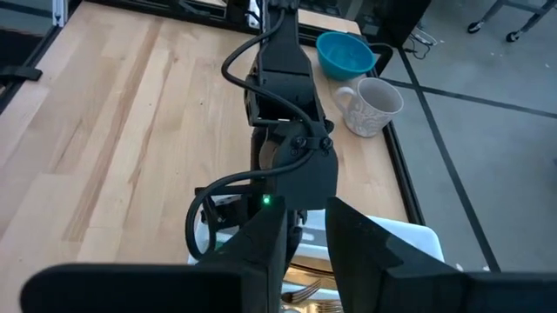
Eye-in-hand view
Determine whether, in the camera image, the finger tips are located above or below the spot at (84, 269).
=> above
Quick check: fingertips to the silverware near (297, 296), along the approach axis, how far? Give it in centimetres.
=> 20.5
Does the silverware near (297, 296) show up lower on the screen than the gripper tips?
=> yes
